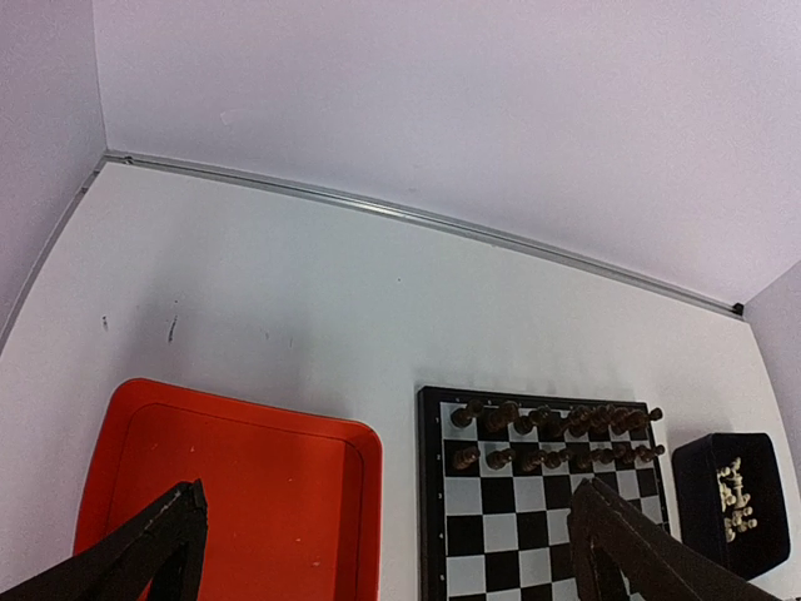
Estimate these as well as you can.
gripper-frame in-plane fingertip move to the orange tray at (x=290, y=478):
7 cm to the left and 16 cm down
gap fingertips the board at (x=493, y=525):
26 cm
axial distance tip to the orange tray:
14 cm
